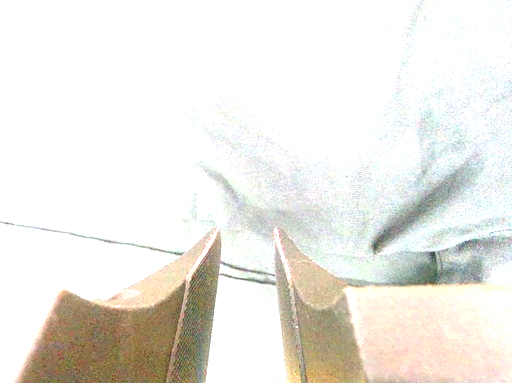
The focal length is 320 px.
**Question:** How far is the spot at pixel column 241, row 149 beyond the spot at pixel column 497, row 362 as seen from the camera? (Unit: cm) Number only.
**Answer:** 15.0

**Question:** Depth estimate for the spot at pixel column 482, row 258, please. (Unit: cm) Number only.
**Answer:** 16.2

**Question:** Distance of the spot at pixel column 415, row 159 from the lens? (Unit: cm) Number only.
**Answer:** 15.9

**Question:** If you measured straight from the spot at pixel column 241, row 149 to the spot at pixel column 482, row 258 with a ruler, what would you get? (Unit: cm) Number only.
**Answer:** 14.1

